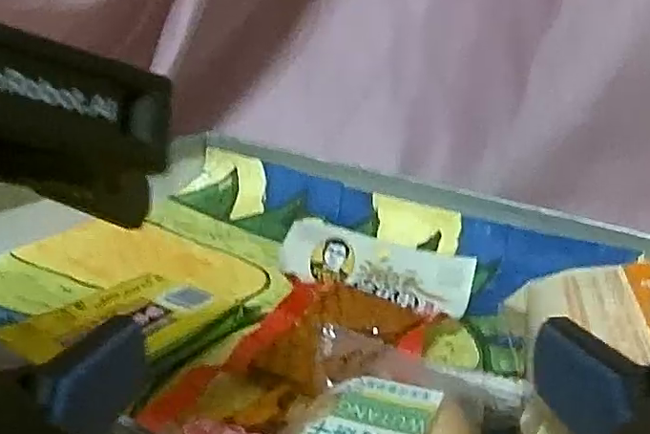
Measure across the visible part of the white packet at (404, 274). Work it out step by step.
Real span ~ 8.0 cm
Opposite edges: (282, 243), (471, 291)
Span in pixels = sqrt((471 - 282)**2 + (291 - 243)**2) = 195 px
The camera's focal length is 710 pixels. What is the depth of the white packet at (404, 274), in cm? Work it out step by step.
Distance from the camera = focal length * real span / span in pixels = 710 * 8.0 / 195 = 29.1 cm
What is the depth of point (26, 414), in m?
0.077
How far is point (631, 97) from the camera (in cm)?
40.5
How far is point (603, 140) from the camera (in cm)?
41.9
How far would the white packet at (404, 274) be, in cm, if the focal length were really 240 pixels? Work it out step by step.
Distance from the camera = focal length * real span / span in pixels = 240 * 8.0 / 195 = 9.8 cm
